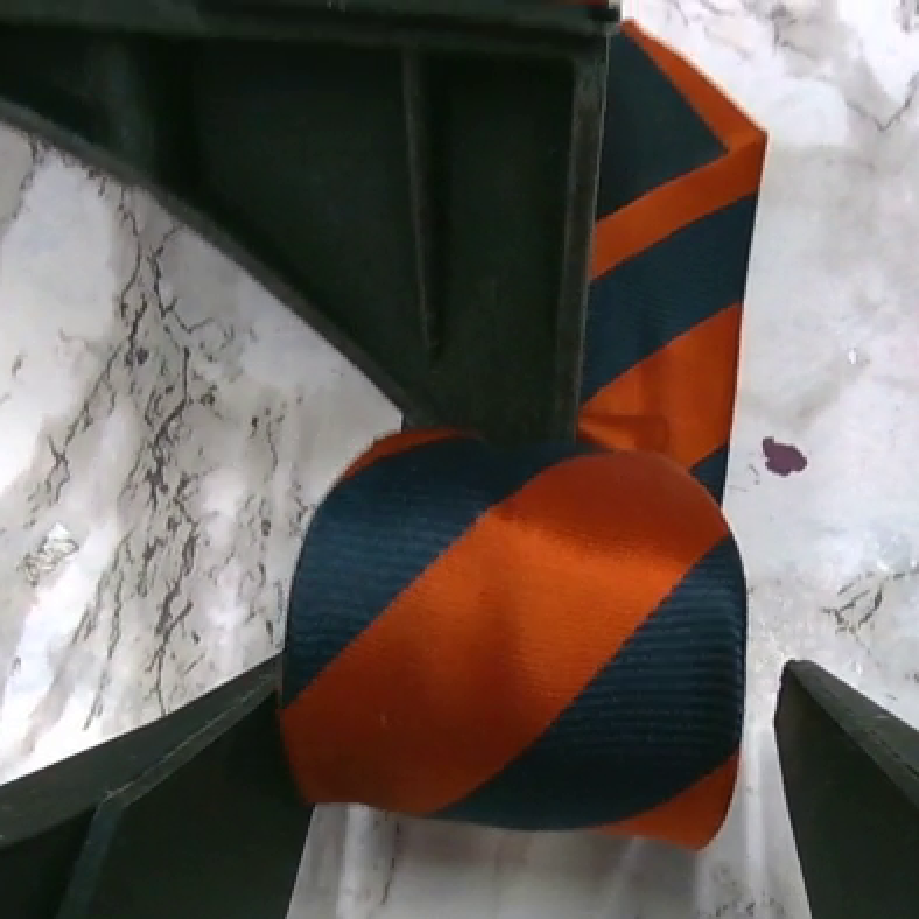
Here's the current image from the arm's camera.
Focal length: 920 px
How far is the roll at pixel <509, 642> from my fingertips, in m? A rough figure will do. 0.04
